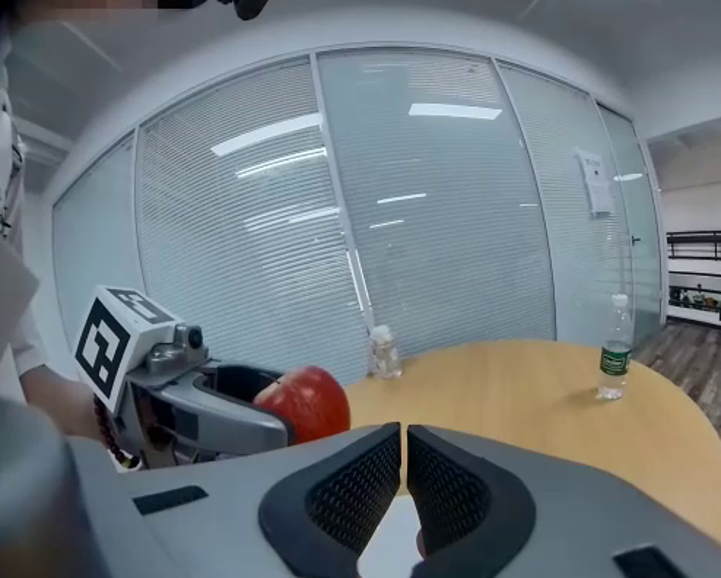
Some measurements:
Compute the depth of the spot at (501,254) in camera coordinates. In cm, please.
97.2 cm
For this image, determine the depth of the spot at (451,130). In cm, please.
94.8 cm
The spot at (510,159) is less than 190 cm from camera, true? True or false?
true
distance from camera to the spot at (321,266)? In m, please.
0.963 m
